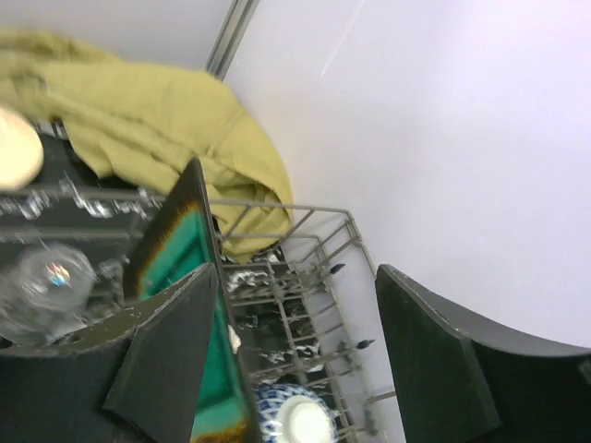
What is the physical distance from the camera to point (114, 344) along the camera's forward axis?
7.1cm

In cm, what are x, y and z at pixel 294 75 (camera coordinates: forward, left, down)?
(54.8, 0.8, -22.9)

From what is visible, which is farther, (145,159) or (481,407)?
(145,159)

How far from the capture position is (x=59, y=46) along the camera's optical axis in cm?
54.5

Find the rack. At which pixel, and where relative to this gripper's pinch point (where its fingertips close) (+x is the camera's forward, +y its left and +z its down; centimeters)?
(305,277), offset (38.8, -1.1, 5.8)

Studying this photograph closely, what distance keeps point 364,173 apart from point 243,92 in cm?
33.0

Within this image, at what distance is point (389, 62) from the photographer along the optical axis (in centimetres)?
41.6

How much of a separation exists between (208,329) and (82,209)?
41.4 centimetres

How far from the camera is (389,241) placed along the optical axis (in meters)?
0.431

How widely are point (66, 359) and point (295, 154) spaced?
0.522 m

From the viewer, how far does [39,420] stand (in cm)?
5.3

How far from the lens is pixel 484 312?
350mm

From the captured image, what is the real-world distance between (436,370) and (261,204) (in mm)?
437

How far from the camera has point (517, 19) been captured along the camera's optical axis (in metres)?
0.313

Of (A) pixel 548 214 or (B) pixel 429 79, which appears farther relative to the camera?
(B) pixel 429 79

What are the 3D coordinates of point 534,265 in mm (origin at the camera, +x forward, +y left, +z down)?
(314, -206, 35)

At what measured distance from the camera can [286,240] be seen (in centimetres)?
59.1

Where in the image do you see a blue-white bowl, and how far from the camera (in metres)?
[295,415], 0.366 metres

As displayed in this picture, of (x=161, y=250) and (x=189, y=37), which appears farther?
(x=189, y=37)
